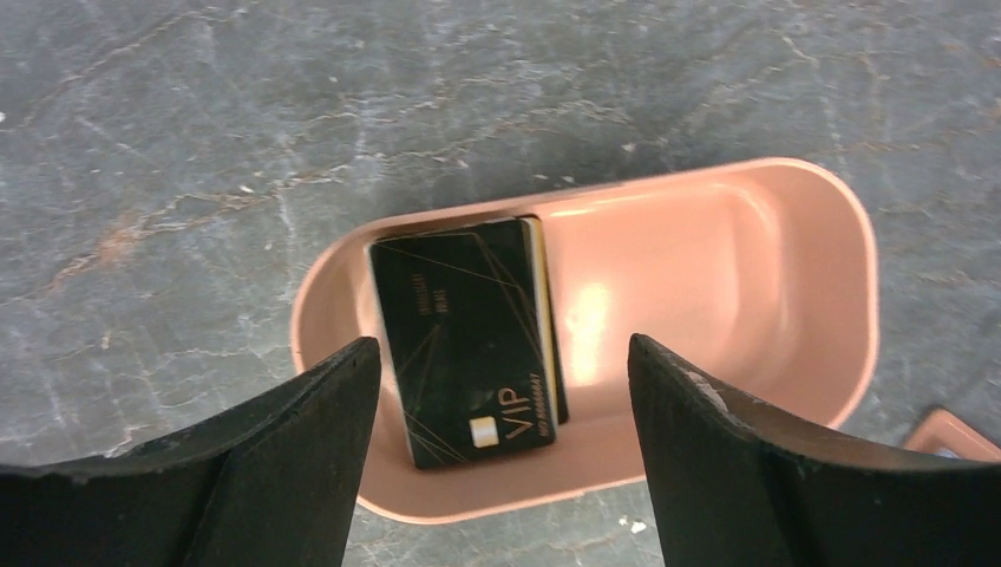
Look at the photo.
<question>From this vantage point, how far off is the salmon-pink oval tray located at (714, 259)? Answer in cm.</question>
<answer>20.4 cm or so.</answer>
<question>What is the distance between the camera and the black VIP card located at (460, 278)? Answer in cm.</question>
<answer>Its depth is about 17.8 cm.</answer>
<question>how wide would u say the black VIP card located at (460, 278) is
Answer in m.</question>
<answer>About 0.058 m, judging by the image.</answer>
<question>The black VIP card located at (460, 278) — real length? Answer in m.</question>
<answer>About 0.084 m, I think.</answer>
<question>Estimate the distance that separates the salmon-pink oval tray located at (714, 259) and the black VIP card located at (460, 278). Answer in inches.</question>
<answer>Approximately 4.1 in.</answer>
